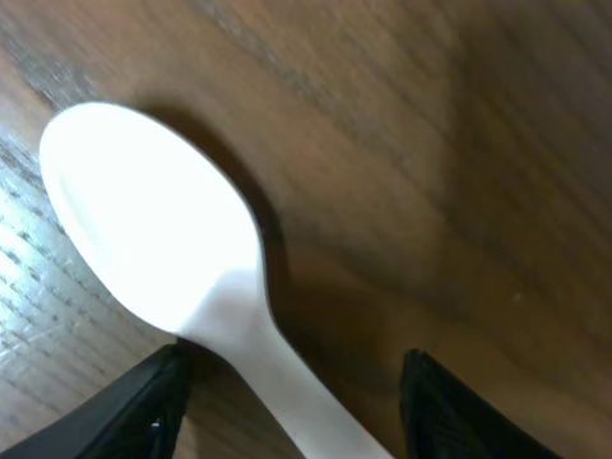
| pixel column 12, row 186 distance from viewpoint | 8.6 cm |
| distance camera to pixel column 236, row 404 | 10.6 cm |
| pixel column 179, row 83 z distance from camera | 8.9 cm |
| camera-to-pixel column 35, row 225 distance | 8.9 cm |
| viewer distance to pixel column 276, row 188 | 9.8 cm |
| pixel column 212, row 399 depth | 10.4 cm |
